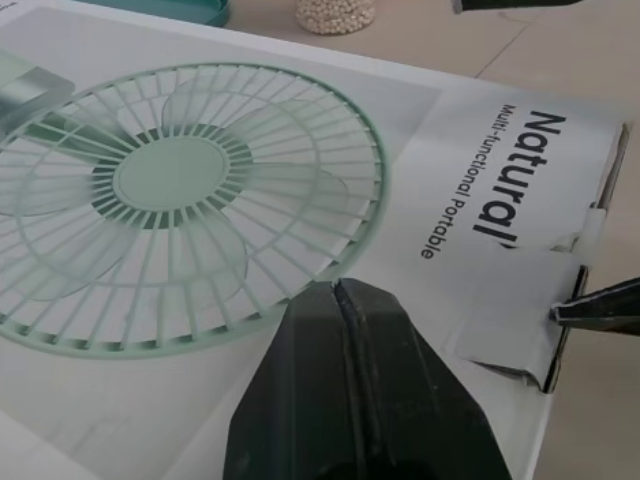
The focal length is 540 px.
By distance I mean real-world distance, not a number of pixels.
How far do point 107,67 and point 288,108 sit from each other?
0.068 m

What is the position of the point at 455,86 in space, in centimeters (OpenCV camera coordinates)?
(3.8, -4.4, 15.7)

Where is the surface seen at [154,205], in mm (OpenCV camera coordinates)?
(-40, -8, 130)

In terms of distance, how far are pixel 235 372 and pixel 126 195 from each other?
0.193 ft

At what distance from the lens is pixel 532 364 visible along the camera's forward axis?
0.096 m

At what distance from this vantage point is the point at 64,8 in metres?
0.213

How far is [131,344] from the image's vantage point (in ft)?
0.338

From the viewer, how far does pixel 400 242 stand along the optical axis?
118 mm

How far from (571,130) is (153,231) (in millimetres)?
107

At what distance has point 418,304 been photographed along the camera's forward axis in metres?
0.106

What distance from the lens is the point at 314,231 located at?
4.77 inches

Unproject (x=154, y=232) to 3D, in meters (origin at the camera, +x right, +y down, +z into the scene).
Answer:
(-0.038, -0.002, 0.123)

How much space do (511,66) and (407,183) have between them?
228 millimetres

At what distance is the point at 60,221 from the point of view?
0.127 meters

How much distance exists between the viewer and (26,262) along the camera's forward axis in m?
0.118

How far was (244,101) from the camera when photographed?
0.520 ft

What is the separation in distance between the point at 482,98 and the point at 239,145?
0.068 meters

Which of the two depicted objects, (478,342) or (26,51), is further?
(26,51)

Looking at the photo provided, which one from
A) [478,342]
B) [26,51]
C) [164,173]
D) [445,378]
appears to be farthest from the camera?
[26,51]

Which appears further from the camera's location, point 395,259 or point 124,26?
point 124,26

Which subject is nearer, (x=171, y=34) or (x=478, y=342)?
(x=478, y=342)

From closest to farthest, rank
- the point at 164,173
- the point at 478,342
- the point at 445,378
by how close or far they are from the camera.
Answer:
1. the point at 445,378
2. the point at 478,342
3. the point at 164,173

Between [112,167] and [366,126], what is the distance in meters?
0.068
